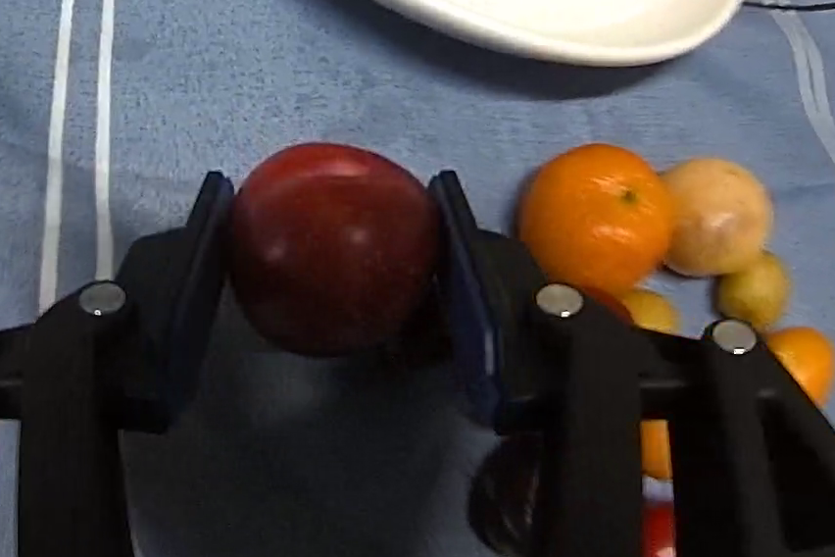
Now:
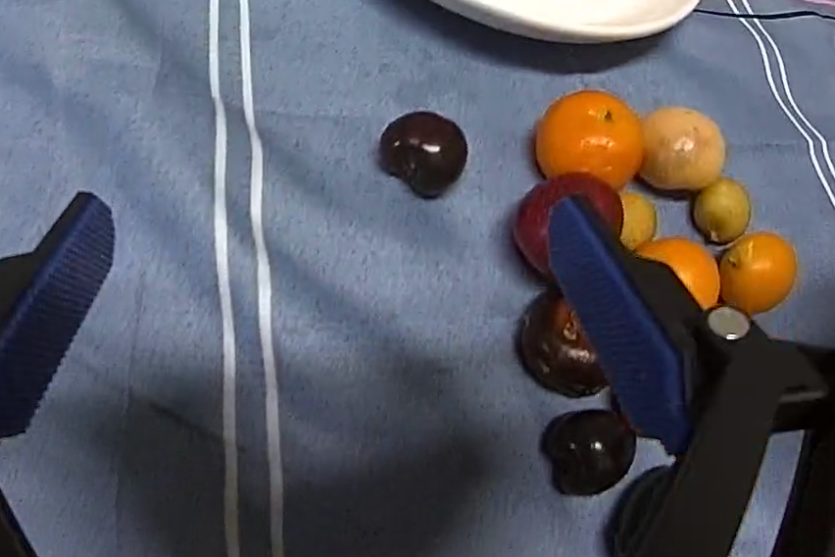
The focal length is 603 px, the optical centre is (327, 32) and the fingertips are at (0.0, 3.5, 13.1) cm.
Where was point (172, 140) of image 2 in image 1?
out of view
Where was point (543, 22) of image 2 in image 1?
[536, 37]
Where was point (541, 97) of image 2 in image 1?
[529, 137]
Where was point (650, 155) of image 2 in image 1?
[679, 238]
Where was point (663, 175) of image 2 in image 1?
[693, 261]
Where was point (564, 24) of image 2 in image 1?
[566, 42]
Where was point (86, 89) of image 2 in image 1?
out of view
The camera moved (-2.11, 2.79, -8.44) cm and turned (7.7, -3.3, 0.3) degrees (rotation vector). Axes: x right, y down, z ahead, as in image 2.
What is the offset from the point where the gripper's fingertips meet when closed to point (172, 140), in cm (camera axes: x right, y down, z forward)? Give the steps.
Match in image 1: out of view, so can't triangulate
Depth by eye: about 20.3 cm
Right of the camera: about -5.4 cm
Down from the camera: about 3.8 cm
From the fingertips = (right, down, depth) - fingertips = (-5.4, 3.8, 20.3) - (0.0, 3.5, 13.1) = (-5.4, 0.3, 7.2) cm
Between the fingers? no
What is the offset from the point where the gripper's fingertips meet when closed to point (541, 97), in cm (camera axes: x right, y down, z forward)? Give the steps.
Match in image 1: (529, 137)
Lens distortion: small
With the camera's turn undone = (529, 137) rotated by (-7.7, 3.3, -0.3) degrees = (577, 225)
Parallax in y = 225 - 97 = 128 px
Pixels from centre = 225 - 32 = 193 px
Depth = (focal length * move down - pixels from centre * move ahead) / parallax = (603 * 2.79 - 193 * (-8.44)) / 128 = (1682.37 - (-1628.92)) / 128 = 3311.29 / 128 = 25.9 cm
Right of the camera: about 9.7 cm
Down from the camera: about 2.9 cm
From the fingertips = (right, down, depth) - fingertips = (9.7, 2.9, 25.9) - (0.0, 3.5, 13.1) = (9.7, -0.6, 12.8) cm
Between the fingers? no
